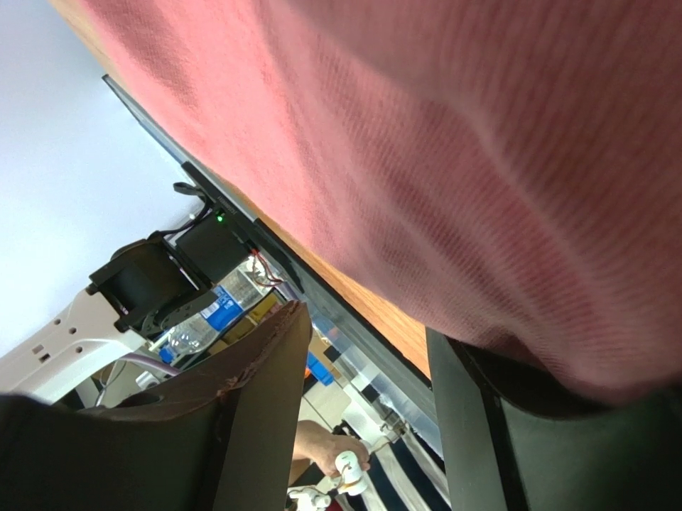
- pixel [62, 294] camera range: 77.8 centimetres
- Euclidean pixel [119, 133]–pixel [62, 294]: 29.5 centimetres
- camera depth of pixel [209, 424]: 6.4 centimetres
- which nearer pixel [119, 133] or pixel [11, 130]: pixel [11, 130]
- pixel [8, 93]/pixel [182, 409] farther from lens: pixel [8, 93]
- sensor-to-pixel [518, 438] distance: 5.7 centimetres
